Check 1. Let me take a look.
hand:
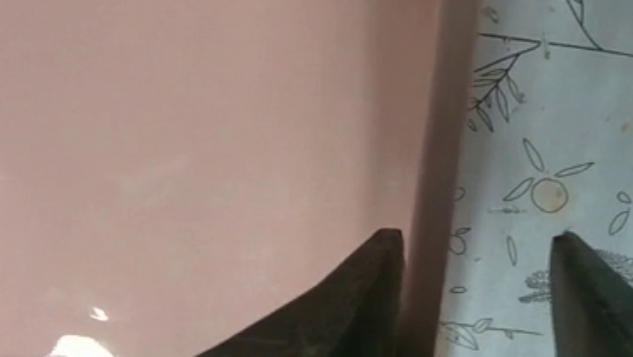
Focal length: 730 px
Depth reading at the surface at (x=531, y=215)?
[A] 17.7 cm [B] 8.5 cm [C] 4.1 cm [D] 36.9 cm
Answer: [A] 17.7 cm
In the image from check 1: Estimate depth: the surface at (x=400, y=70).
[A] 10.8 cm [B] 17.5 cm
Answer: [B] 17.5 cm
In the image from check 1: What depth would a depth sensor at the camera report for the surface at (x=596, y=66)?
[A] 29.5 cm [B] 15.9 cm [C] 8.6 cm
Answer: [B] 15.9 cm
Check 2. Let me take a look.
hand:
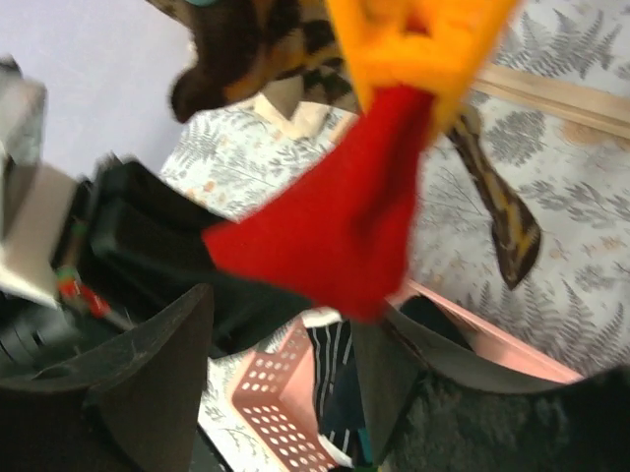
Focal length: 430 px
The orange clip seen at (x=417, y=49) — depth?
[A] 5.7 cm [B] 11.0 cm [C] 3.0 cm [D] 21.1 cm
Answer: [A] 5.7 cm
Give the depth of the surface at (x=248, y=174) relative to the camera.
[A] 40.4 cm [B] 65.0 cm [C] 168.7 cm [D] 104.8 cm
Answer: [B] 65.0 cm
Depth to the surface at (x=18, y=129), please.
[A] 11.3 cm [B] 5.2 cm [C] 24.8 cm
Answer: [A] 11.3 cm
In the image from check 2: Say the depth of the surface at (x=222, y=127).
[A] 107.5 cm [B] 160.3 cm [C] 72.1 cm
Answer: [C] 72.1 cm
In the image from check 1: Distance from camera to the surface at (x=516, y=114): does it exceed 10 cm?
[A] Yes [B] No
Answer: [A] Yes
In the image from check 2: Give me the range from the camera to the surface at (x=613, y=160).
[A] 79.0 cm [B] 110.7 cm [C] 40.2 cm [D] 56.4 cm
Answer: [C] 40.2 cm
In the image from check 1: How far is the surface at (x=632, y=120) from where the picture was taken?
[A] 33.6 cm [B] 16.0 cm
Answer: [B] 16.0 cm
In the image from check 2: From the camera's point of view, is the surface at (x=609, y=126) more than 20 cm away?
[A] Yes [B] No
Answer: [A] Yes
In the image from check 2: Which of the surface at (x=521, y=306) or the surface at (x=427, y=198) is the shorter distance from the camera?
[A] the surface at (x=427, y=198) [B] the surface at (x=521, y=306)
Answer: [B] the surface at (x=521, y=306)
